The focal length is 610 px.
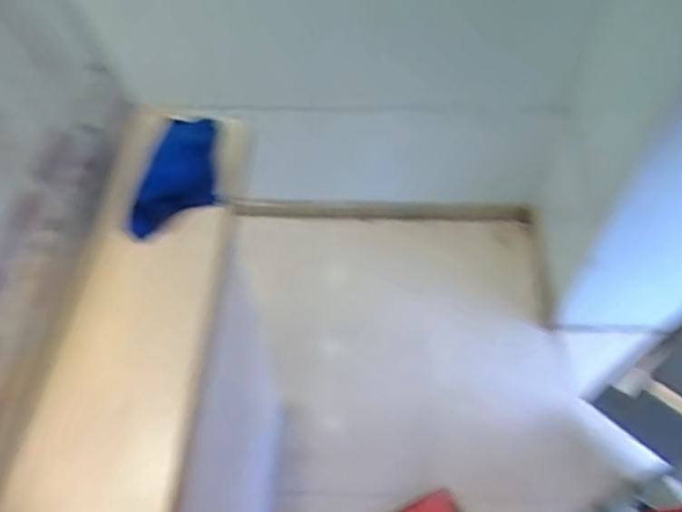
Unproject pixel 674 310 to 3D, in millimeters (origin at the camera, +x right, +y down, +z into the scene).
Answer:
(810, 133, 1492)

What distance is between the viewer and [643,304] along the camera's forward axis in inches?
58.65

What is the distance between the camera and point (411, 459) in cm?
159.3

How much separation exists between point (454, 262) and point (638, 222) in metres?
0.415

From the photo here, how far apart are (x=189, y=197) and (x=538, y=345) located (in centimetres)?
102.2

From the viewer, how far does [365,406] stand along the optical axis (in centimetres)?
159.3

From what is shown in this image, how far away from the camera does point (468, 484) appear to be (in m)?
1.534

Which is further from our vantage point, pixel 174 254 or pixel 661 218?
pixel 661 218

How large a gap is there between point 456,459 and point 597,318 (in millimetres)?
500

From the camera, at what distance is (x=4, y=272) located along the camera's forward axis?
472mm

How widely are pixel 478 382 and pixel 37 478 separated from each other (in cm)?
115.2

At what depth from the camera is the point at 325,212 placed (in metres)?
1.514

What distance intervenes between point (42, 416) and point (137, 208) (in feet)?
0.673

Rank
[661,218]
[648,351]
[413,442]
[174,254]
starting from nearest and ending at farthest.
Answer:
1. [174,254]
2. [648,351]
3. [661,218]
4. [413,442]

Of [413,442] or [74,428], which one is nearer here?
[74,428]

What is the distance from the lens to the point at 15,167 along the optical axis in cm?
48.3

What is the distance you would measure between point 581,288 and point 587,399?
0.332m

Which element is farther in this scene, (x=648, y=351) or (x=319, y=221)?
(x=319, y=221)

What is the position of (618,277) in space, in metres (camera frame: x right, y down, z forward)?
(0.654, 0.050, 1.444)

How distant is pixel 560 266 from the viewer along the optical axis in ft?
4.857

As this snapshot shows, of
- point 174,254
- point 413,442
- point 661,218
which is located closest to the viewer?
point 174,254

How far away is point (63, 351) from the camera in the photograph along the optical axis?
0.512m

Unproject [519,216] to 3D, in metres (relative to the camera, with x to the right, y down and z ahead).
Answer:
(0.425, -0.094, 1.465)
